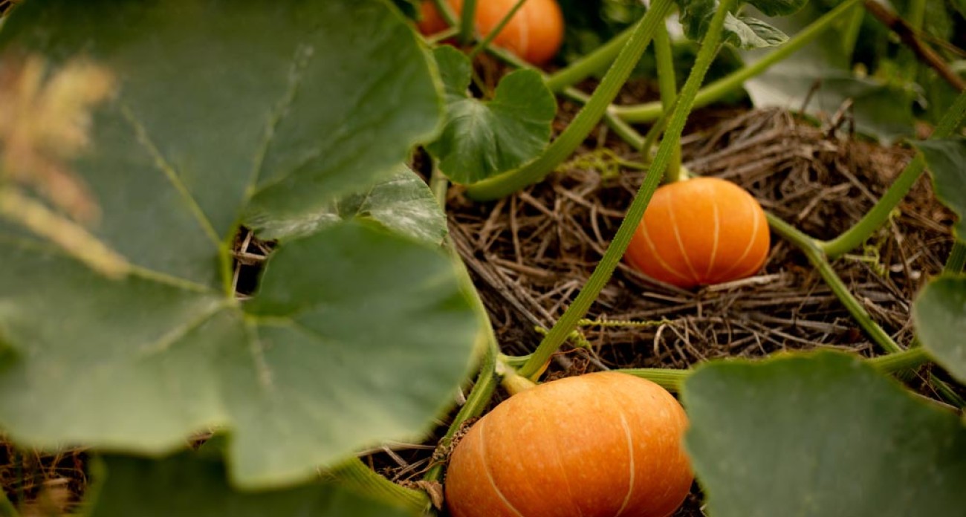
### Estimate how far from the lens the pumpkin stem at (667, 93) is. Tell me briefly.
Somewhere near 1.46 m.

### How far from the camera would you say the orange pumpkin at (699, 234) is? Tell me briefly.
Approximately 1.46 m.

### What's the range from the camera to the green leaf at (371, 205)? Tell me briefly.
Estimated at 1.21 m.

